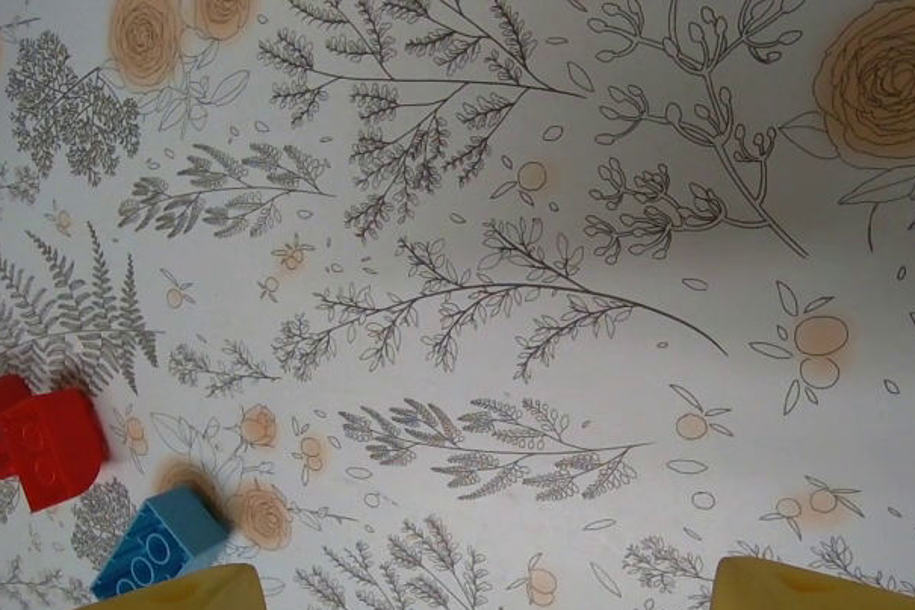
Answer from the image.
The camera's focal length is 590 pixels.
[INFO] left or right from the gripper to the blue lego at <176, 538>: left
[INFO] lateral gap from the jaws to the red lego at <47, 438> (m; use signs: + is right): -0.189
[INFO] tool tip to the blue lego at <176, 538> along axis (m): 0.111
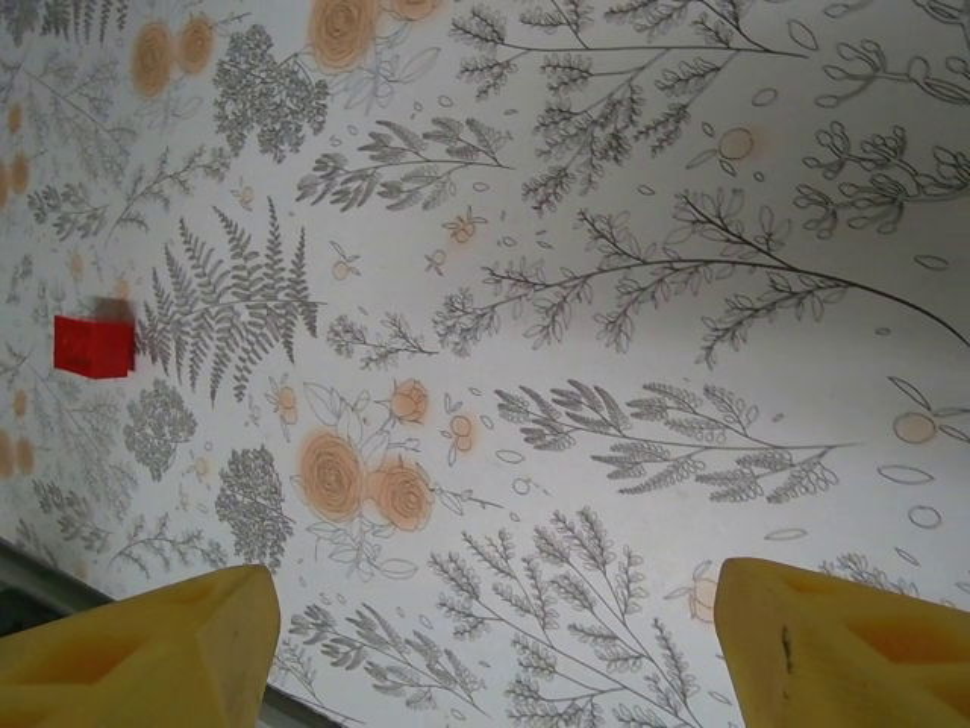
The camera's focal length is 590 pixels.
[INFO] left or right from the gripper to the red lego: left
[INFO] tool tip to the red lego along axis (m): 0.230
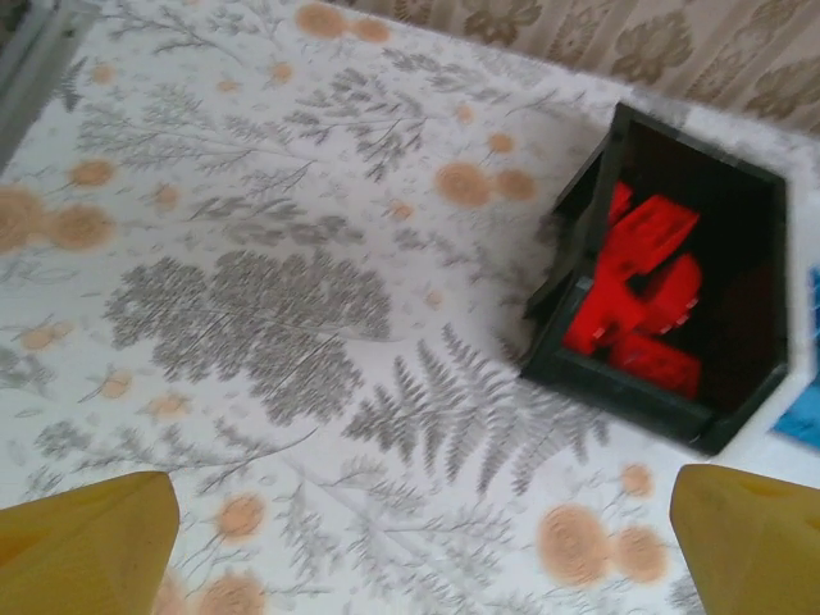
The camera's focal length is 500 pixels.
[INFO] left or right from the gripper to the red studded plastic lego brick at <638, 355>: right
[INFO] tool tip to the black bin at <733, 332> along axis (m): 0.188
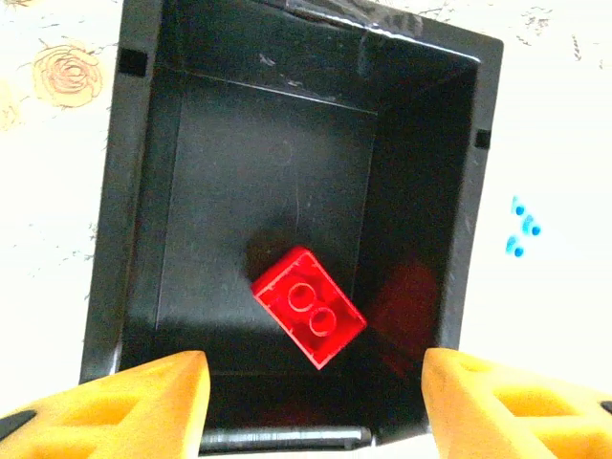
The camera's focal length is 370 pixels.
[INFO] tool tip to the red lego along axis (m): 0.075
